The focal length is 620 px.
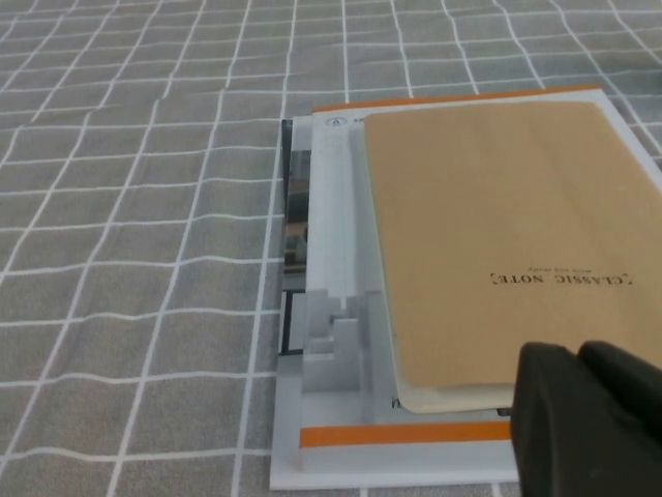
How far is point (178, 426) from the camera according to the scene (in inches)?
10.88

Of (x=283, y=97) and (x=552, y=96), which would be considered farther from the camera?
(x=283, y=97)

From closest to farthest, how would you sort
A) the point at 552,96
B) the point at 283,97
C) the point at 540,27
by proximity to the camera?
the point at 552,96
the point at 283,97
the point at 540,27

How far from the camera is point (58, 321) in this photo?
331 mm

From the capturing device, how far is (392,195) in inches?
13.19

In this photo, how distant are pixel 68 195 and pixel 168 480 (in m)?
0.234

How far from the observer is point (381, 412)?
255 mm

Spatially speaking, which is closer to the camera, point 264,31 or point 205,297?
point 205,297

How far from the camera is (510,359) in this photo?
25.1 centimetres

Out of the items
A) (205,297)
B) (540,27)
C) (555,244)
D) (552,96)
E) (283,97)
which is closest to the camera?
(555,244)

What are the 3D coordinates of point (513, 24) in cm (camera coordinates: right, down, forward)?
(16.8, -20.6, 56.0)

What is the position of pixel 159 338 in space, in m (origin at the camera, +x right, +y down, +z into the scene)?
(-0.083, 0.041, 0.316)

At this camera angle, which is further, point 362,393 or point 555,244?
point 555,244

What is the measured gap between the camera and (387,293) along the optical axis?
28.8 centimetres

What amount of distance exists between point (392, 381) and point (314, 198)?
0.439ft

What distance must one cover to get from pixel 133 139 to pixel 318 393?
28.4cm

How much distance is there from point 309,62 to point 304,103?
69 mm

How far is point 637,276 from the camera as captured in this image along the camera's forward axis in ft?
0.908

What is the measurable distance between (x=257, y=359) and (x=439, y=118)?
19.0 cm

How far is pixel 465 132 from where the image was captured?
1.219ft

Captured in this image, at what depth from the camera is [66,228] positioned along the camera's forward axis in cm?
39.1

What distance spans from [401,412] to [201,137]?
285mm

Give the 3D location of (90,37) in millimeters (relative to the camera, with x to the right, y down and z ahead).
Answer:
(-231, -217, 625)
